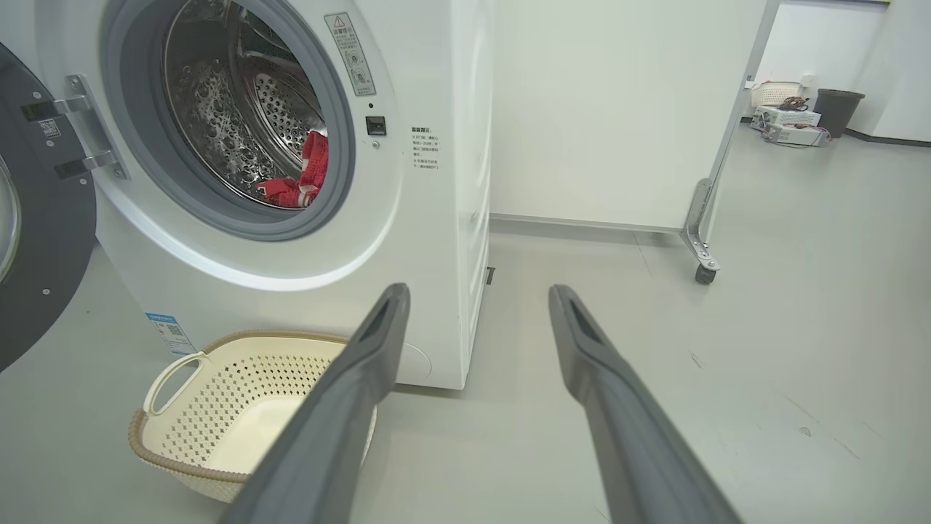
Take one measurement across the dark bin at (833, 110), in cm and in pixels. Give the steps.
True span: about 21.1 cm
Edge pixels: (816, 101), (849, 119)
Span in pixels = sqrt((849 - 816)^2 + (119 - 101)^2) = 38 px
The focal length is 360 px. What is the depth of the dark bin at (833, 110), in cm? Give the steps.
Depth = focal length * true span / span in pixels = 360 * 21.1 / 38 = 199.9 cm
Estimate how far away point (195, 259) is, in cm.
51.3
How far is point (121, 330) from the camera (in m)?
0.739
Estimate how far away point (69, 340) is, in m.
0.708
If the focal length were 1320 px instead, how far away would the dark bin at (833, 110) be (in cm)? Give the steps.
Depth = focal length * true span / span in pixels = 1320 * 21.1 / 38 = 732.9 cm
